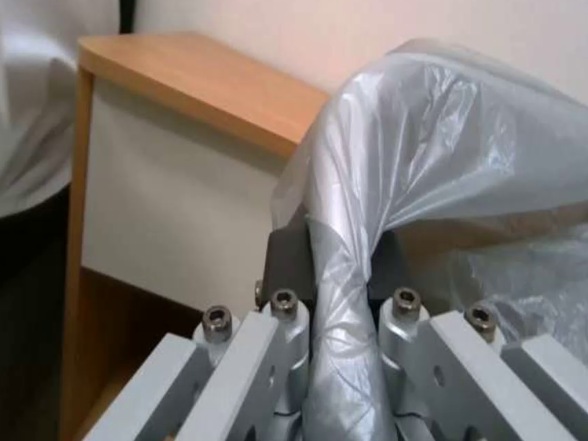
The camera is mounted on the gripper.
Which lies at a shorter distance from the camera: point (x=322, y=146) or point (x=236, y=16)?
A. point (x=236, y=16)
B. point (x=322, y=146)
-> B
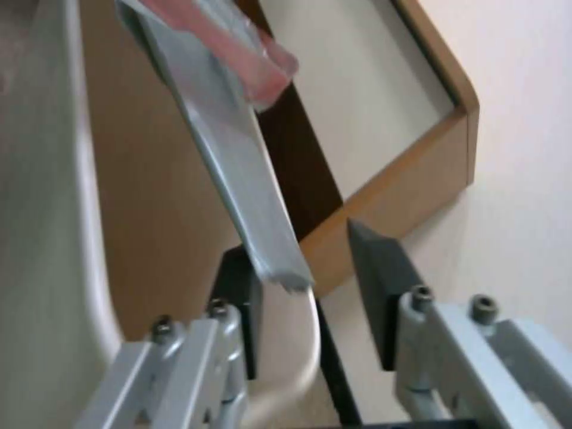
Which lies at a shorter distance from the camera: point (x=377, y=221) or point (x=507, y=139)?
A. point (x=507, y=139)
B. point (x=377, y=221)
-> B
